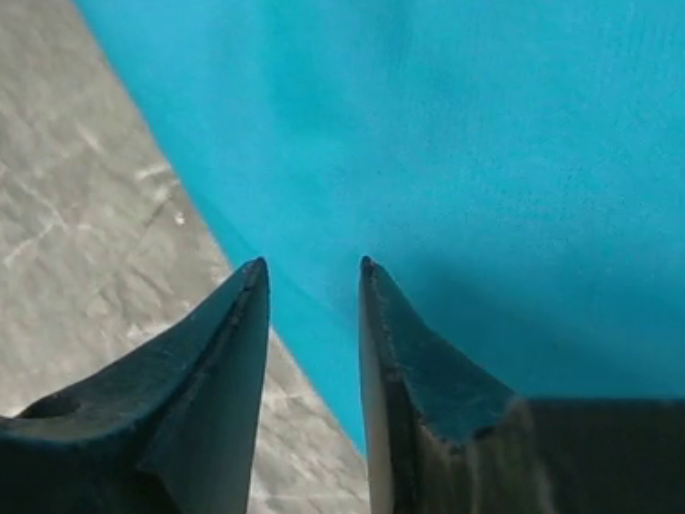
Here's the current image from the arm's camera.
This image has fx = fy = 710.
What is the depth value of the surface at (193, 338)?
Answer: 10.3 cm
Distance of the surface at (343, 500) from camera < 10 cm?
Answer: no
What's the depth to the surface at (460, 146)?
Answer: 16.6 cm
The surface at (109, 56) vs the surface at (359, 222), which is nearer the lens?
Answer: the surface at (359, 222)
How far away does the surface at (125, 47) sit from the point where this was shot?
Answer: 21.7 cm
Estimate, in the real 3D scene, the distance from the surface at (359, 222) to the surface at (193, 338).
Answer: 9.2 cm
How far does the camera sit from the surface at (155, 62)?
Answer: 21.0 cm
